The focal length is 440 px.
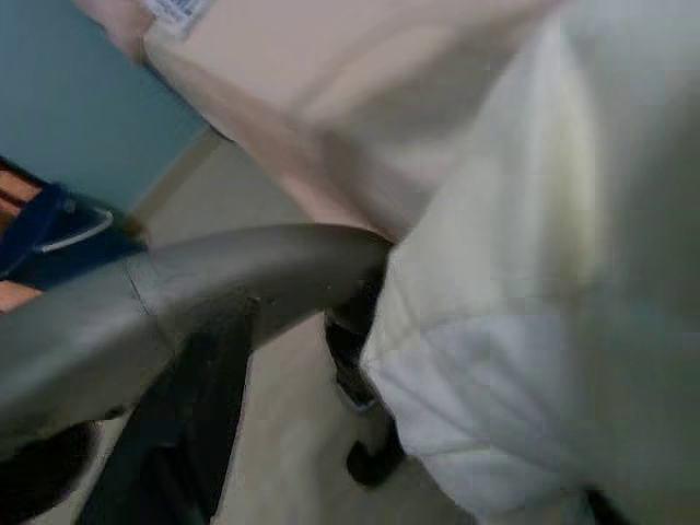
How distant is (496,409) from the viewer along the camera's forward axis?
88mm

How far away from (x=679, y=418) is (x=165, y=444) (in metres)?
0.086

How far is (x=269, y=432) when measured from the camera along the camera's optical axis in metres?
0.890

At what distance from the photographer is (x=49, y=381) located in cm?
24.9

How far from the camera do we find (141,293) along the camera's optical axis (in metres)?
0.259

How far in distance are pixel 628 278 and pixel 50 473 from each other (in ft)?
1.175

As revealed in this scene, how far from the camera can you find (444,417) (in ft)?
0.345

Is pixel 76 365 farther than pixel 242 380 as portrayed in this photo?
Yes

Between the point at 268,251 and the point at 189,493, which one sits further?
the point at 268,251

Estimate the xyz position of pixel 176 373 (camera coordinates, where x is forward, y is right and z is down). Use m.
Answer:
(0.084, -0.033, 0.022)

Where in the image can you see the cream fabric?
(525, 273)

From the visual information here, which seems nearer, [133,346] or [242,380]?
[242,380]

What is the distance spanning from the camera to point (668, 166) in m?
0.092

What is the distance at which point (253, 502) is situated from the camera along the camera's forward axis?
0.854 meters

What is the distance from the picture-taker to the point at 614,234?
0.300ft

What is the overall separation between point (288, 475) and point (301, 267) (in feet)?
2.247

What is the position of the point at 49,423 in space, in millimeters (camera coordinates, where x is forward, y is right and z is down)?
(263, -180, 99)
